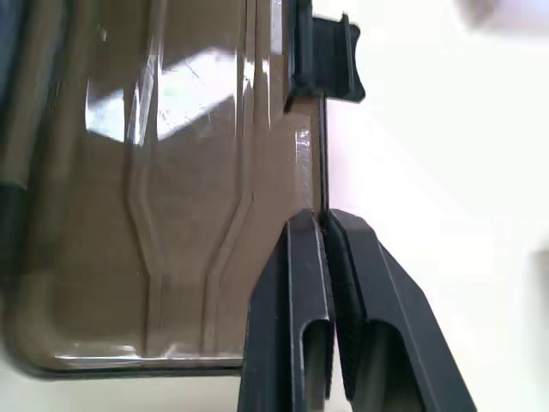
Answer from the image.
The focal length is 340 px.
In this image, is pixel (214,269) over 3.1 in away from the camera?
Yes.
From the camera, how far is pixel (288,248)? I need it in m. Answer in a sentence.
The estimated depth of pixel (288,248) from the camera is 0.074 m.
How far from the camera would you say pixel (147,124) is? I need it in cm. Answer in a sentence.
Seen from the camera, pixel (147,124) lies at a depth of 11.9 cm.
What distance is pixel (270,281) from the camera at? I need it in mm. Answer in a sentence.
Pixel (270,281) appears at a camera distance of 69 mm.
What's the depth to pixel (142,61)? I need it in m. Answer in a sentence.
Pixel (142,61) has a depth from the camera of 0.125 m.
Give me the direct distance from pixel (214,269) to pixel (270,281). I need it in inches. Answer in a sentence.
The 3D distance between pixel (214,269) and pixel (270,281) comes to 1.9 in.
